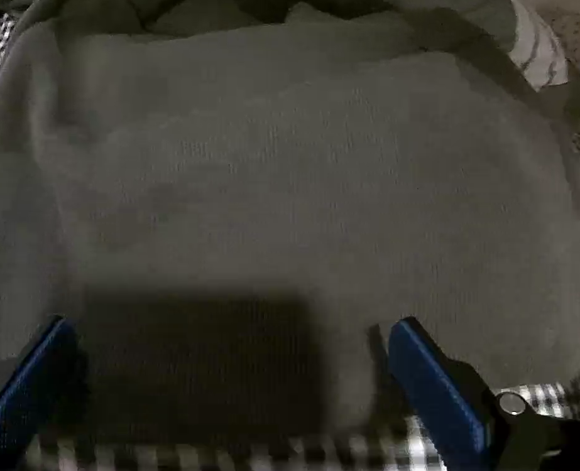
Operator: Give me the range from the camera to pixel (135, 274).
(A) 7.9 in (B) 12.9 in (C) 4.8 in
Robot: C
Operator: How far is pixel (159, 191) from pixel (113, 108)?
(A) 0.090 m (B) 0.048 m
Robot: B
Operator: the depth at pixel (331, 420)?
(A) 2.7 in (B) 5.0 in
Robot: B
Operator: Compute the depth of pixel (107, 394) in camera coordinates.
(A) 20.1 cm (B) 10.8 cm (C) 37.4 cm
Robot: B
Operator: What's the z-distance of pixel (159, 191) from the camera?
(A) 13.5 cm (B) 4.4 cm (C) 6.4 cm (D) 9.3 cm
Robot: A
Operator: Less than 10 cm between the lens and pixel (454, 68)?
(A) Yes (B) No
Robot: B
